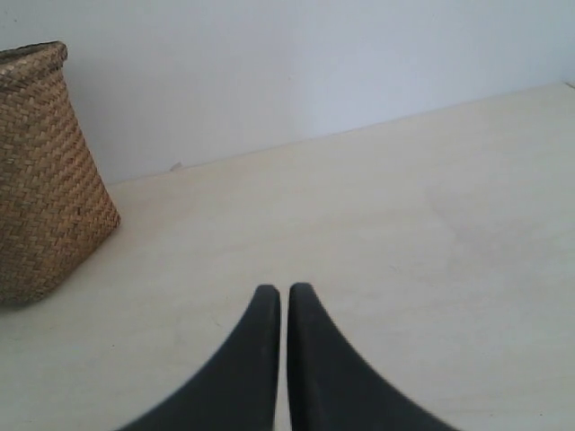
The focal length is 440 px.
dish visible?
no
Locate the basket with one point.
[44, 171]
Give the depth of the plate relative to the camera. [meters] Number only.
not visible
